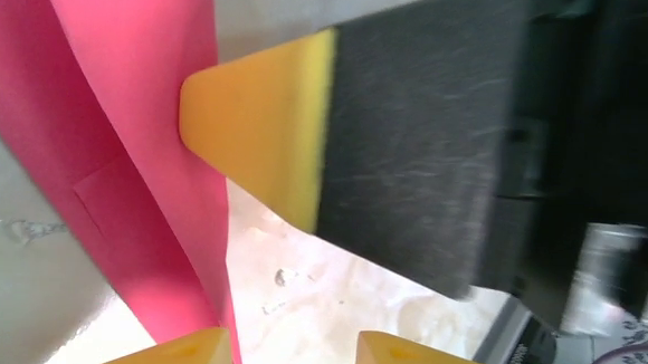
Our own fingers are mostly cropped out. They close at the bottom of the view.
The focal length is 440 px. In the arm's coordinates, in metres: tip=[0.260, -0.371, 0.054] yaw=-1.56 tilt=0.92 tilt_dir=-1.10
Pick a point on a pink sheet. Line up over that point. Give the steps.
Pink sheet: at (88, 125)
Going straight down, the gripper lands at: (180, 305)
Gap right in the picture ≈ -0.022 m
Gap up in the picture ≈ 0.048 m
Picture right, in the arm's axes = (cos(yaw), sin(yaw)) = (cos(-1.56), sin(-1.56)) = (0.011, -1.000)
Picture up, in the arm's axes = (-sin(yaw), cos(yaw)) = (1.000, 0.011)
Move = gap right × picture right + gap up × picture up = -0.022 × (0.011, -1.000) + 0.048 × (1.000, 0.011) = (0.048, 0.023) m
New position = tip + move = (0.260, -0.371) + (0.048, 0.023) = (0.308, -0.348) m
Distance to move = √(0.048² + 0.023²) = 0.053 m
Lined up already (within 0.02 m)? 0.053 ≥ 0.02, so no
